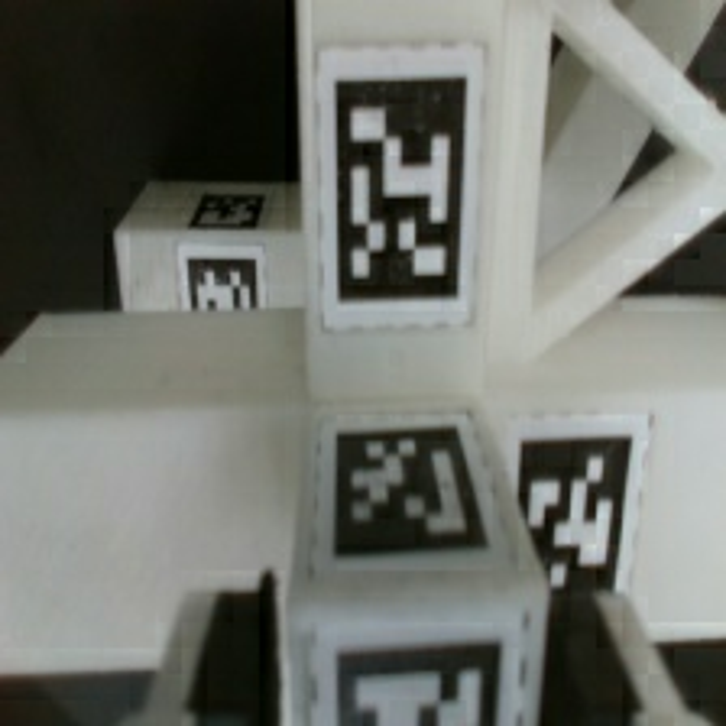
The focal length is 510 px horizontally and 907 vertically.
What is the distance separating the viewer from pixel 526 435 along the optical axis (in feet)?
0.29

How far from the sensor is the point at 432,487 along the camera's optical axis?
7.3 cm

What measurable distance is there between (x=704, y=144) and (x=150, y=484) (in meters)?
0.10

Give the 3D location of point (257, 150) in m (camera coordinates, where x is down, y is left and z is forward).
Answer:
(-0.040, 0.038, 0.176)

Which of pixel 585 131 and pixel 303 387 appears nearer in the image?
pixel 303 387

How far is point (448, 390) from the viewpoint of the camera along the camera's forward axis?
87 millimetres

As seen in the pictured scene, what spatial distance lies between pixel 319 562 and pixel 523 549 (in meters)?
0.03

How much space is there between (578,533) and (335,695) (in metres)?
0.05

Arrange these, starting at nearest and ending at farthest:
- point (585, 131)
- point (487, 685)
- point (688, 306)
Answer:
point (487, 685), point (688, 306), point (585, 131)

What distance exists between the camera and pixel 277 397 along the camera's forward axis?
0.09 m

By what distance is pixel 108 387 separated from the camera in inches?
3.63

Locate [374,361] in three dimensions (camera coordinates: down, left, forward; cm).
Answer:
(0.0, -0.1, 8.5)

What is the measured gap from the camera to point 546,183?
0.495 ft

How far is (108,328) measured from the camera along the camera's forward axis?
107mm

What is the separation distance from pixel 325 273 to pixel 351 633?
3.4cm

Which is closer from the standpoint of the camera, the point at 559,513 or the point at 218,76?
the point at 559,513

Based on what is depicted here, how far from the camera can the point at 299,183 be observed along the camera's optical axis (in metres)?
0.18

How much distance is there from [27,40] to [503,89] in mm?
160

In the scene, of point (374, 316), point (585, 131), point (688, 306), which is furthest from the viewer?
point (585, 131)

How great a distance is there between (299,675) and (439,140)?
0.157 feet

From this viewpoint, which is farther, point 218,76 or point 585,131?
point 218,76

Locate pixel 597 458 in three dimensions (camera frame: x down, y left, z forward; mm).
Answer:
(10, -40, 90)

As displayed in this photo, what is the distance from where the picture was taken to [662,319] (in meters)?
0.10
